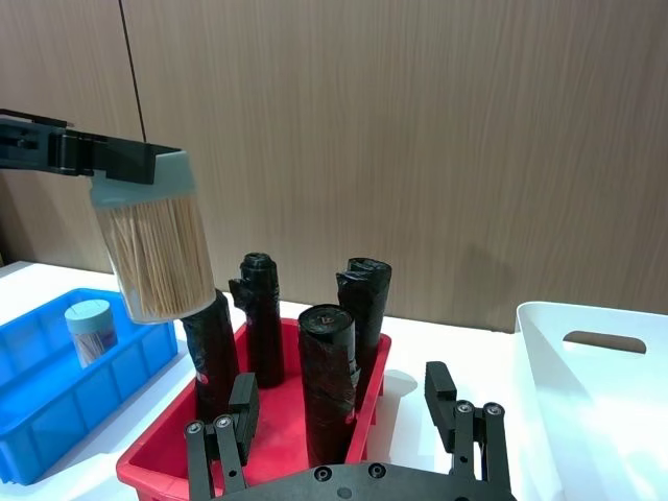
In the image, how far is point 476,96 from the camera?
501 mm

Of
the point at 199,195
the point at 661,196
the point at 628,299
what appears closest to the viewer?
the point at 661,196

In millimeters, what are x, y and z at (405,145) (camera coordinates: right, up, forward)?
(98, 141, 548)

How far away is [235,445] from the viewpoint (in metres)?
0.131

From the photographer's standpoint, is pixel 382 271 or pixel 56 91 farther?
pixel 56 91

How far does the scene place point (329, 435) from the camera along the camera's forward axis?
0.346 meters

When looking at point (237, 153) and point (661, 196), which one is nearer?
point (661, 196)

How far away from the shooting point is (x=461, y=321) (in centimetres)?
61.7

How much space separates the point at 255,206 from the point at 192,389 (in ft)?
1.090

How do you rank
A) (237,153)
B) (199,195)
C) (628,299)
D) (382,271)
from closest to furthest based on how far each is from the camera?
(382,271)
(628,299)
(237,153)
(199,195)

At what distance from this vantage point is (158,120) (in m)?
0.647

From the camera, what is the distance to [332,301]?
67.1 centimetres

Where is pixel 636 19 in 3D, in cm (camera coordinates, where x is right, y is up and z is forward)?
(31.9, 24.3, 42.9)

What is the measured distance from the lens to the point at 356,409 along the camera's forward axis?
40.9cm

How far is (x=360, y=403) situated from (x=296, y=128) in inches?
14.90

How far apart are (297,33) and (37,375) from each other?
1.815ft

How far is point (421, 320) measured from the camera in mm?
637

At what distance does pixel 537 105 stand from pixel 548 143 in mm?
47

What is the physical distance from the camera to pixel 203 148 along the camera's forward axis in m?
0.642

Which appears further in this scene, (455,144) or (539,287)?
(539,287)

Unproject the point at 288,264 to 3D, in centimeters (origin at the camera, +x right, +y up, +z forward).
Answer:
(-7.1, -2.2, 67.1)

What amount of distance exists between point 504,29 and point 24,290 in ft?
2.860

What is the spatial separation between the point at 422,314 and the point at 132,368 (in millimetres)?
405
